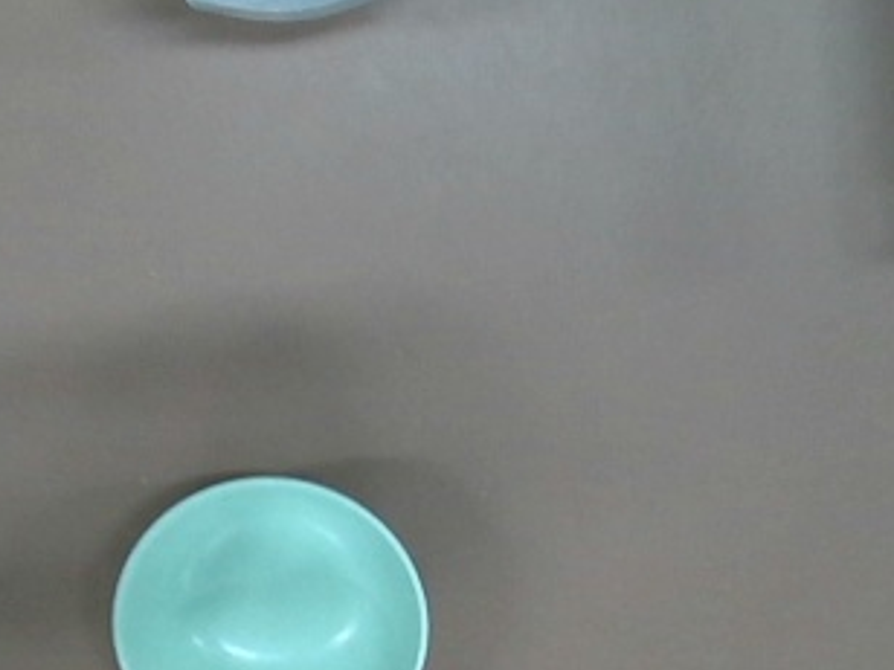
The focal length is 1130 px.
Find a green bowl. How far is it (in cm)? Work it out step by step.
Position in the image: (271, 625)
Edges: (111, 625), (428, 625)
Span in pixels = 428 - 111 = 317 px
Real span ≈ 13.8 cm
Depth = focal length × real span / span in pixels = 1130 × 13.8 / 317 = 49.2 cm
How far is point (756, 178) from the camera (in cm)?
47.1
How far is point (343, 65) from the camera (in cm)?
46.1
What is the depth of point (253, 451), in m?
0.508
